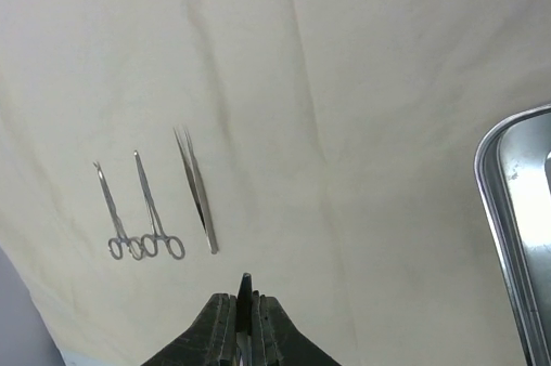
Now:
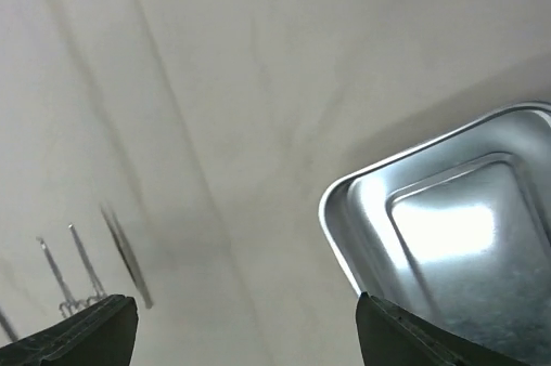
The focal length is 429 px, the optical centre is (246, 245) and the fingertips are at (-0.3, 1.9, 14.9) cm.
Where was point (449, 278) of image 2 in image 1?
out of view
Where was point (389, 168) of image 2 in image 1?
out of view
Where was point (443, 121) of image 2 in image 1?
out of view
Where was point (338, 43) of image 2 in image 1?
out of view
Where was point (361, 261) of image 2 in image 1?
[507, 223]
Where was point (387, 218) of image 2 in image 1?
[545, 176]
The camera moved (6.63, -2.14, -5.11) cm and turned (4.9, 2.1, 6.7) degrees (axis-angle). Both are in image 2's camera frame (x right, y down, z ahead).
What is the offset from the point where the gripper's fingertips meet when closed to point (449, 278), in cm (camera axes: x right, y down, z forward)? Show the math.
Same point in image 1: out of view, so can't triangulate
Depth by eye ≈ 32.3 cm
Right of the camera ≈ 15.5 cm
Down from the camera ≈ 2.5 cm
Offset = (right, down, depth) - fingertips = (15.5, 2.5, 32.3) - (-0.3, 1.9, 14.9) = (15.8, 0.6, 17.4) cm
Would the fingertips close on that exact spot? no
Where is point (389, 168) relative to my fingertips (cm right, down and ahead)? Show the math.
Same point in image 1: out of view, so can't triangulate
Depth by eye ≈ 31.2 cm
Right of the camera = (x - centre x) × depth / focal length = (389 - 246) × 31.2 / 429 = 10.4 cm
Down from the camera = (y - centre y) × depth / focal length = (168 - 245) × 31.2 / 429 = -5.6 cm
Offset = (right, down, depth) - fingertips = (10.4, -5.6, 31.2) - (-0.3, 1.9, 14.9) = (10.7, -7.5, 16.3) cm
Would the fingertips close on that exact spot? no
